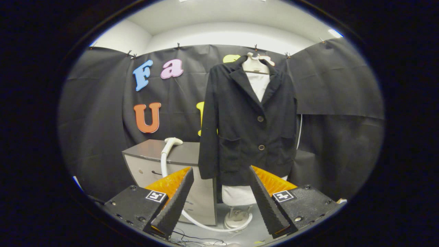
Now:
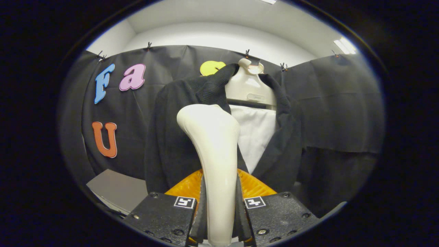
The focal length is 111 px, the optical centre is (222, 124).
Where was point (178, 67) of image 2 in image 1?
[207, 60]
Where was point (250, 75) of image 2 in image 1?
[254, 60]
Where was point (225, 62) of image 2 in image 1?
[240, 55]
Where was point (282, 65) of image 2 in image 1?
[286, 54]
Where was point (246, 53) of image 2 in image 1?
[255, 47]
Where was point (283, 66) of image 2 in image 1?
[287, 55]
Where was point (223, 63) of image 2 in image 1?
[239, 56]
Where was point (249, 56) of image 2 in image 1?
[257, 49]
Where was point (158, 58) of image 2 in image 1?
[189, 54]
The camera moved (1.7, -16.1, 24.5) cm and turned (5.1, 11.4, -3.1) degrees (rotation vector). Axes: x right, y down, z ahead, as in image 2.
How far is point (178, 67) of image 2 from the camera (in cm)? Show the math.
Match in image 1: (207, 60)
Lens distortion: too large to triangulate
Depth ≈ 55.6 cm
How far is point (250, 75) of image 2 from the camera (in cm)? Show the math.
Match in image 1: (254, 60)
Lens distortion: too large to triangulate
Depth ≈ 23.8 cm
